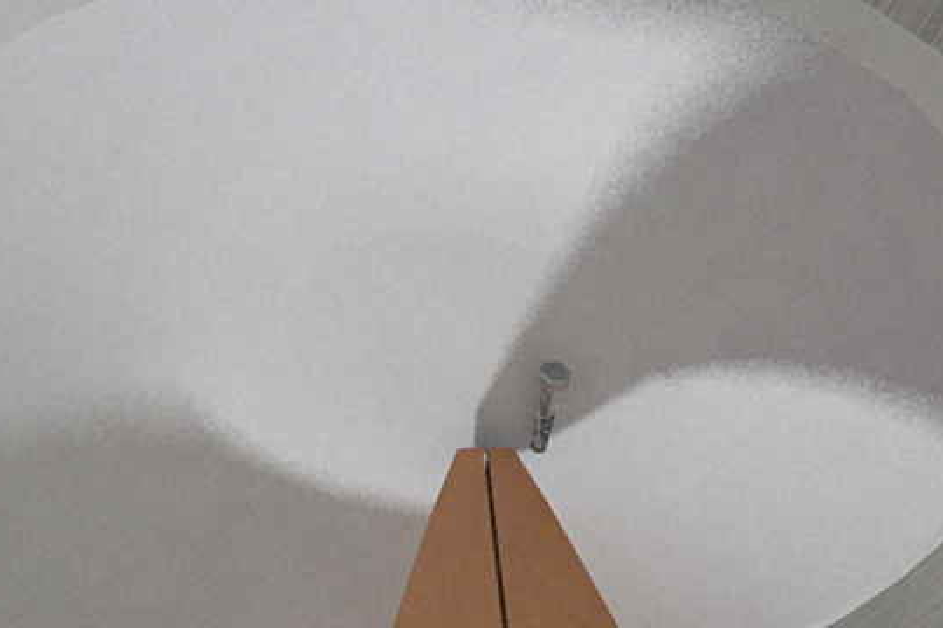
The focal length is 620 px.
The straight-line distance between the gripper tips and the bolt is 1.9 cm.
Counting only the direction the gripper points, the surface at (881, 595) is ahead of the jaw tips by 1.1 cm.
With respect to the gripper tips, the lateral displacement of the bowl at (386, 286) is 1.6 cm left.
